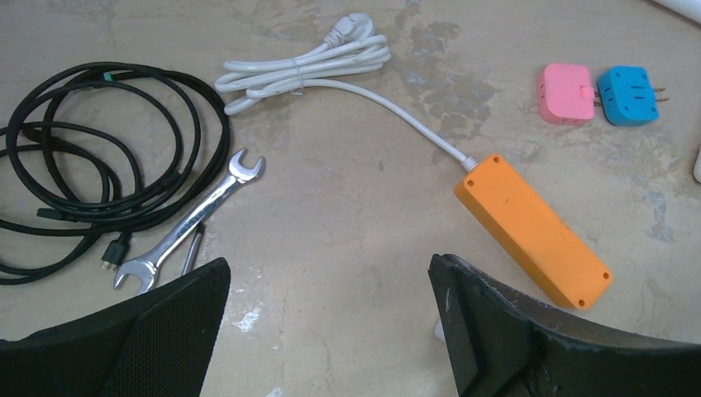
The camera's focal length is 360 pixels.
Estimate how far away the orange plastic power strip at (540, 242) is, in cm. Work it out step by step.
Physical span ≈ 15.9 cm
Edge pixels: (472, 170), (595, 300)
Span in pixels = √((595 - 472)² + (300 - 170)²) = 179 px
Depth = focal length · physical span / span in pixels = 360 · 15.9 / 179 = 32.0 cm
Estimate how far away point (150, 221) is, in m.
0.32
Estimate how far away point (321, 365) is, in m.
0.31
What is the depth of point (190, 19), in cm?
38.2
